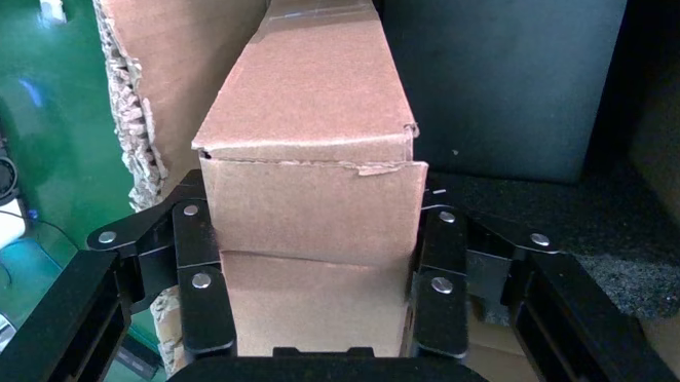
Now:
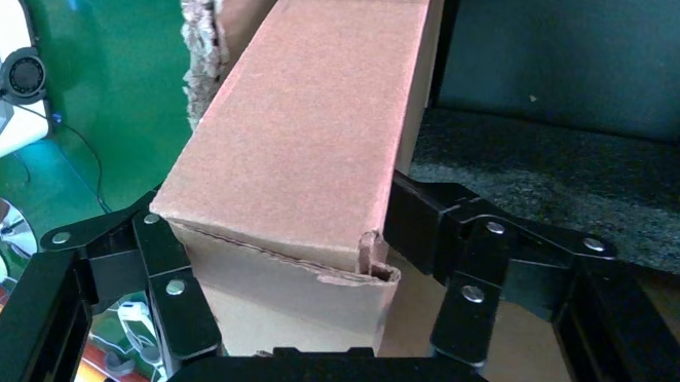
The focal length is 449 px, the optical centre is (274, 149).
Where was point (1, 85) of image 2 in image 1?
out of view
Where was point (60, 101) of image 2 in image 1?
[34, 197]
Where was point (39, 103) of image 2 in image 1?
[13, 202]
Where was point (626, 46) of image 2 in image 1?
[524, 101]
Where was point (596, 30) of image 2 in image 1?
[497, 90]
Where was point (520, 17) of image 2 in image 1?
[433, 87]
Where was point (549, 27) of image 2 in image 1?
[458, 92]
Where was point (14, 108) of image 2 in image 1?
out of view
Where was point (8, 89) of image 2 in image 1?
out of view
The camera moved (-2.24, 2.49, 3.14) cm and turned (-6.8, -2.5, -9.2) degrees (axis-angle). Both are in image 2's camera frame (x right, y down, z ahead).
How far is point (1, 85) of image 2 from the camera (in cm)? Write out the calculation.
Match in image 1: out of view, so can't triangulate
Estimated depth ≈ 163.9 cm
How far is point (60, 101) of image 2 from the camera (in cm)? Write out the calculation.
Match in image 1: (34, 197)
Lens distortion: small
With the camera's turn undone = (34, 197) rotated by (6.8, 2.5, 9.2) degrees = (58, 107)
Disparity in y = 107 - 101 = 6 px, too small to triangulate
Estimated depth ≈ 183.1 cm
